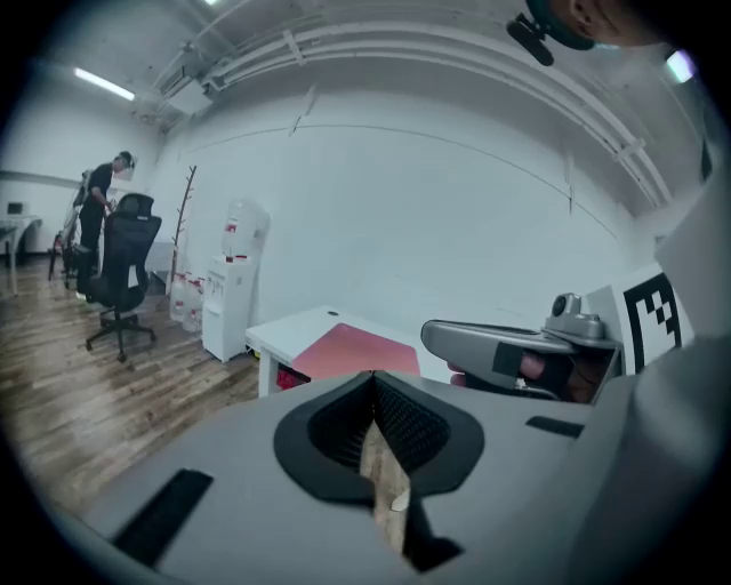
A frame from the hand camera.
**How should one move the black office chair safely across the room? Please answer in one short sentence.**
Hold it by the backrest and roll it slowly on its casters, keeping clear of obstacles.

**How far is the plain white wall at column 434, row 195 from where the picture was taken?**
About 101.0 centimetres.

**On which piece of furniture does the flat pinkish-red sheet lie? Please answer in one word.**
Table

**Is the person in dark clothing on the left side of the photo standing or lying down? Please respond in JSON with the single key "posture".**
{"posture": "standing"}

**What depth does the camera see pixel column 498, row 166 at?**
89.9 centimetres or so.

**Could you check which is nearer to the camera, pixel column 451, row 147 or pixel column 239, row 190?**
Closer: pixel column 451, row 147

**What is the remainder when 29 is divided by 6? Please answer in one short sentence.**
The remainder is 5.

